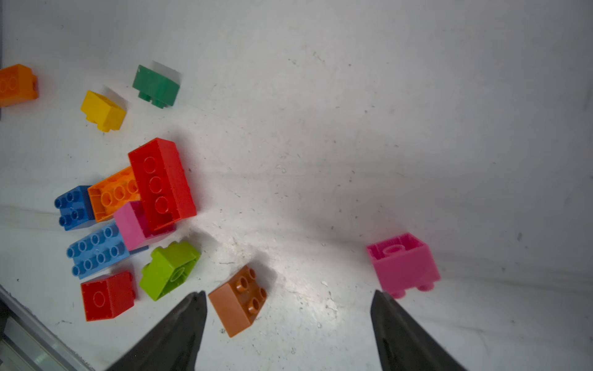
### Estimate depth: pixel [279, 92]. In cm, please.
about 17 centimetres

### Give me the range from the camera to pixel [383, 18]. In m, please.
about 0.15 metres

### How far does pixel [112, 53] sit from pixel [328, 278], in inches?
about 11 inches

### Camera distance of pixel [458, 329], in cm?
about 14 centimetres

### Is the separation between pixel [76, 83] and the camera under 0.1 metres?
no

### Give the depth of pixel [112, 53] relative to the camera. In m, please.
about 0.20 metres

